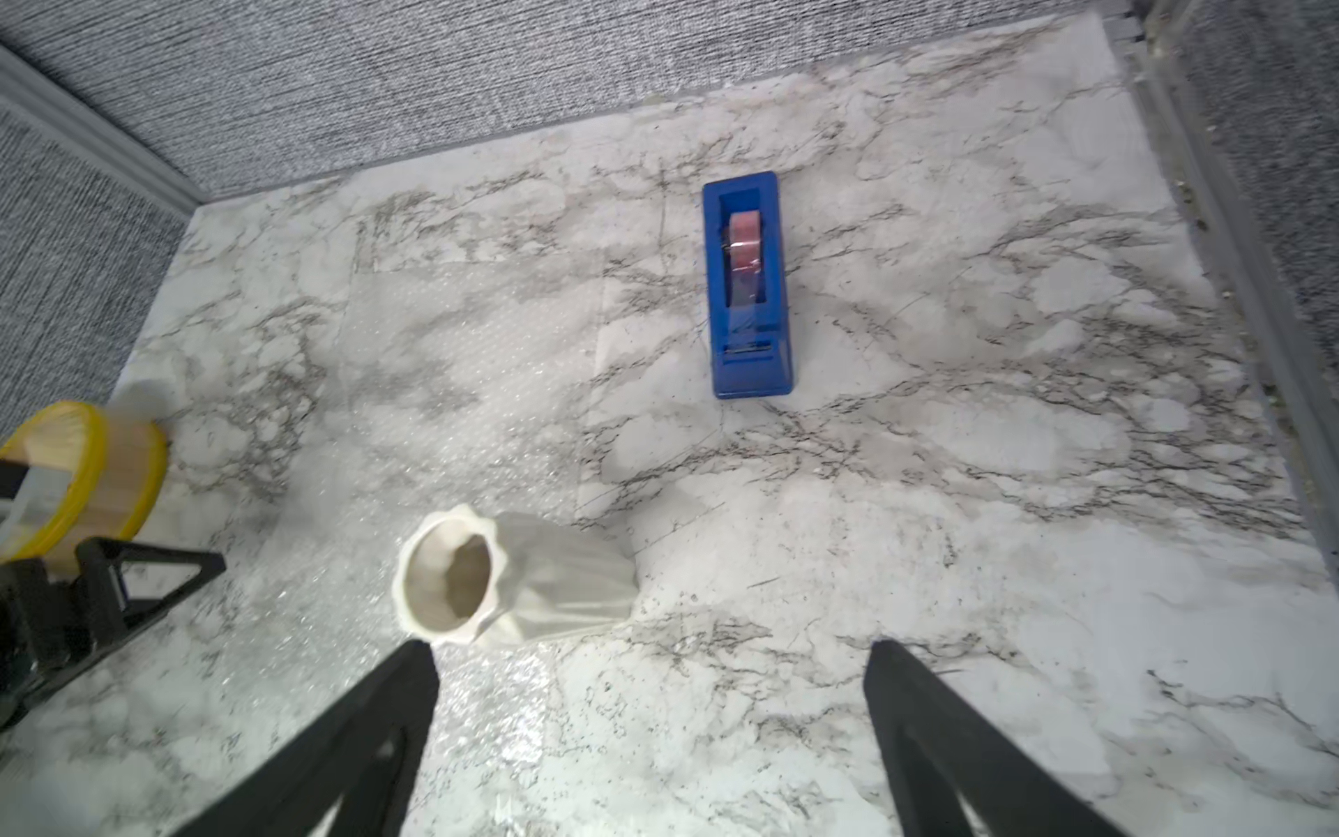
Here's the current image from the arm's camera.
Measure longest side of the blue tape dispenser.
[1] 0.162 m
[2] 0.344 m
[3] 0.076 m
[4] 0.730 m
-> [1] 0.162 m
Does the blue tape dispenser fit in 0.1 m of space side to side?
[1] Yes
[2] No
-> [1] Yes
